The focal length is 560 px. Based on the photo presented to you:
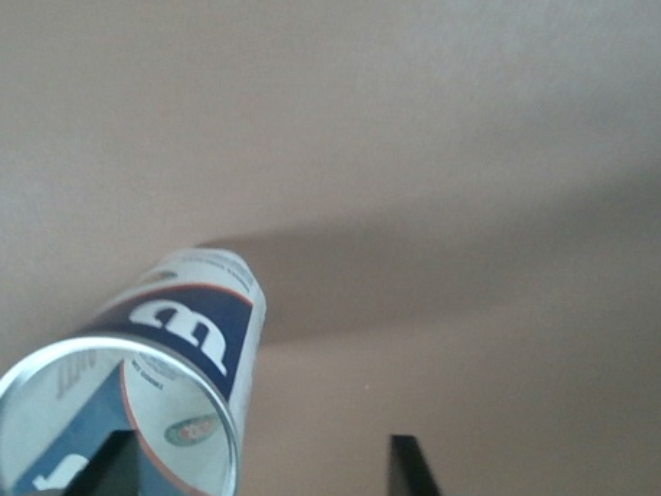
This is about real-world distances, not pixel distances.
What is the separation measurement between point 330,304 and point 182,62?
177mm

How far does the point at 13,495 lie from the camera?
0.503 ft

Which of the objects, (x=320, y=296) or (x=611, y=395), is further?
(x=611, y=395)

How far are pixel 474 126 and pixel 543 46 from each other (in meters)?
0.062

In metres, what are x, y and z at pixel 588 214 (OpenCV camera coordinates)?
(0.166, -0.022, 0.369)

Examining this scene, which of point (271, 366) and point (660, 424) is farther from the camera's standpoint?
point (660, 424)

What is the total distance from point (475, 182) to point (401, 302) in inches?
3.54

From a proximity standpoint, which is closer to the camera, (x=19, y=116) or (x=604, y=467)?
(x=19, y=116)

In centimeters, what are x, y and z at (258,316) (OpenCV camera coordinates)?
(-4.1, 3.9, 31.2)

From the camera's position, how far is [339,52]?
0.344m

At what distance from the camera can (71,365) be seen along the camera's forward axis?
0.188m

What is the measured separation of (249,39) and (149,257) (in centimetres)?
14.9

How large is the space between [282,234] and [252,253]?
23mm

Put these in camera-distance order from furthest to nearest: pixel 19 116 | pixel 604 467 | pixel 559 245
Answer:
pixel 604 467 → pixel 559 245 → pixel 19 116

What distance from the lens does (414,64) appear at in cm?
34.8

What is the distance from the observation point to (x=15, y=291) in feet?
1.150

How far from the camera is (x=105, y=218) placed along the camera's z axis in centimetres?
34.8

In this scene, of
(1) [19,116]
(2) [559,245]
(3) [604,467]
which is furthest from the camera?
(3) [604,467]

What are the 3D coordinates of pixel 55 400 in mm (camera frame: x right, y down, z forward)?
(-94, 52, 184)

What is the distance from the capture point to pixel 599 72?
14.04 inches

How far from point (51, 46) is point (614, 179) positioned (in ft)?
1.185

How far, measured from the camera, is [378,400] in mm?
378

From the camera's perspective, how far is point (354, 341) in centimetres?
37.1
